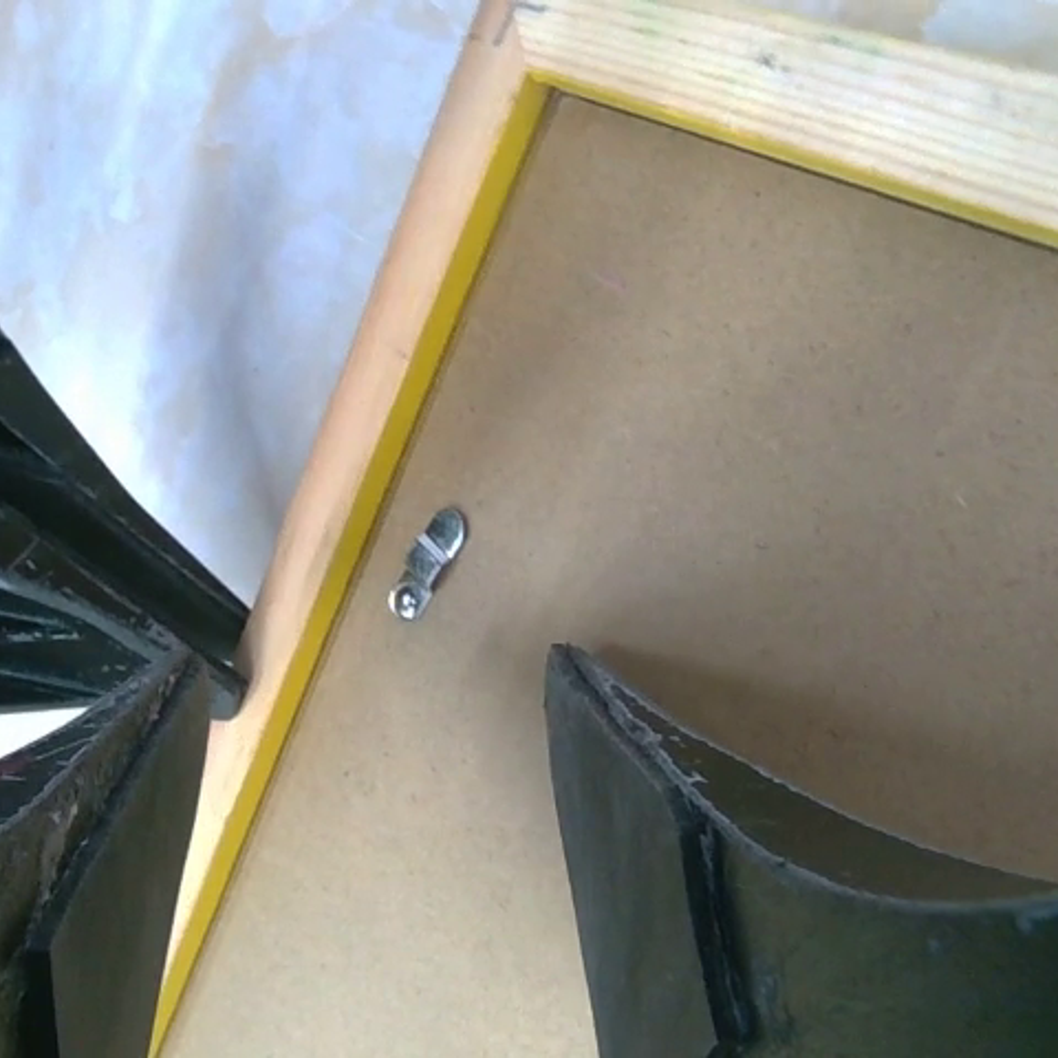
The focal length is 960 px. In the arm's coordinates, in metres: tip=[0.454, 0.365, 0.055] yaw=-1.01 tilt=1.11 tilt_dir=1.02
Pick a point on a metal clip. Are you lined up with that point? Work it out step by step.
Metal clip: at (437, 545)
Spot straight below the gripper: (490, 658)
Gap right in the picture ~ -0.008 m
Gap up in the picture ~ 0.021 m
Picture right, in the arm's axes = (cos(yaw), sin(yaw)) = (cos(-1.01), sin(-1.01)) = (0.532, -0.847)
Picture up, in the arm's axes = (-sin(yaw), cos(yaw)) = (0.847, 0.532)
Move = gap right * picture right + gap up * picture up = -0.008 * (0.532, -0.847) + 0.021 * (0.847, 0.532) = (0.014, 0.018) m
New position = tip + move = (0.454, 0.365) + (0.014, 0.018) = (0.468, 0.383) m
Distance to move = sqrt(0.014**2 + 0.018**2) = 0.023 m
Lined up (within 0.02 m)? 0.023 >= 0.02, so no
